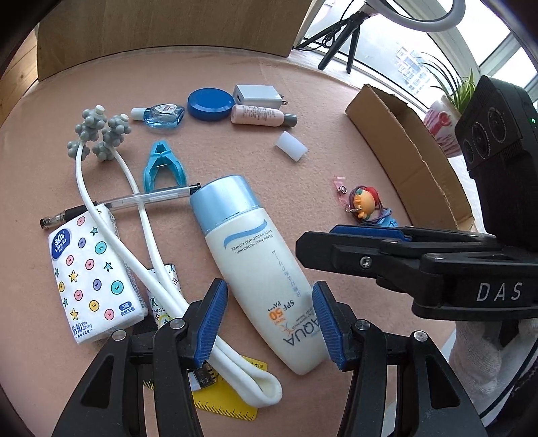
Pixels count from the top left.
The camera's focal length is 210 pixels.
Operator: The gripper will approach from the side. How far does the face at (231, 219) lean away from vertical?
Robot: 71 deg
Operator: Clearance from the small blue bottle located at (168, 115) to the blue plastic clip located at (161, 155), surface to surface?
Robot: 2 cm
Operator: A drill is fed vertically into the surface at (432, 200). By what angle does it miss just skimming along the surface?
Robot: 4 deg
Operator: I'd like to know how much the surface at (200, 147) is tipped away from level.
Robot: 0 deg
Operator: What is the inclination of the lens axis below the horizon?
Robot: 59 deg
